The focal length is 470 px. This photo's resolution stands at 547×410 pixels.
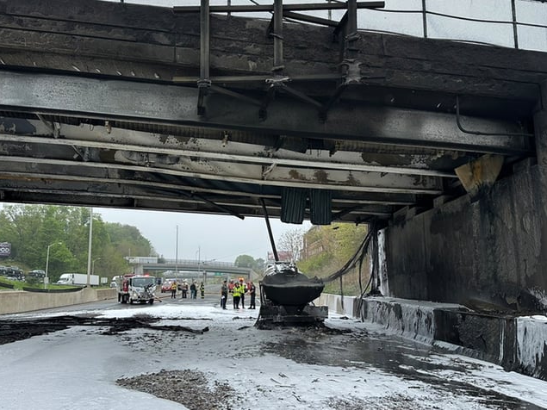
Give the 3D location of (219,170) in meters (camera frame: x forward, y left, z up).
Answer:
(10.42, 1.22, 0.78)

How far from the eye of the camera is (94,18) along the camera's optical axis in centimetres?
669

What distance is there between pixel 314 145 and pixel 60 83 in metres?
4.48

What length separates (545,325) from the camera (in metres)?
6.73

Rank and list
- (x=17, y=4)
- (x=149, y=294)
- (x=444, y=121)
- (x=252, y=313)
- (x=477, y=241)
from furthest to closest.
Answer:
(x=149, y=294) → (x=252, y=313) → (x=477, y=241) → (x=444, y=121) → (x=17, y=4)

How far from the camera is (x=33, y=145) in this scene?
9.48 meters

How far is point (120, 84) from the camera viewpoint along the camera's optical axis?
7114 mm

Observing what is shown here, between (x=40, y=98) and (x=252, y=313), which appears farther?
(x=252, y=313)

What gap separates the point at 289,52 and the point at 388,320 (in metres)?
8.66

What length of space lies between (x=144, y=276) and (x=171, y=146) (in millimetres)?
24421

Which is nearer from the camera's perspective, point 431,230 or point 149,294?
point 431,230

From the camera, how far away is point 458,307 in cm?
1027

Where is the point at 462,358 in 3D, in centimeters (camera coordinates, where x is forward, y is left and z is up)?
(839, -332, -271)

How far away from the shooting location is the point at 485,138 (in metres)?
8.49

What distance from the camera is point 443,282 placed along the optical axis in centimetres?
1185

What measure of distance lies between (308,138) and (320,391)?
14.0ft

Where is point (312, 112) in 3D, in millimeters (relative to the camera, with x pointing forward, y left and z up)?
(7783, -638, 1537)

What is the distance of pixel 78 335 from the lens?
35.1 ft

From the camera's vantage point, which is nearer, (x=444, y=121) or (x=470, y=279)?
(x=444, y=121)

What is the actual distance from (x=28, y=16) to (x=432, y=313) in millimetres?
9339

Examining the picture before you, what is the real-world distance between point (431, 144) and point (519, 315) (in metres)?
3.18

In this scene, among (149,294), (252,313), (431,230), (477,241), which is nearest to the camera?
(477,241)

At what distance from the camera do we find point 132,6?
689 centimetres
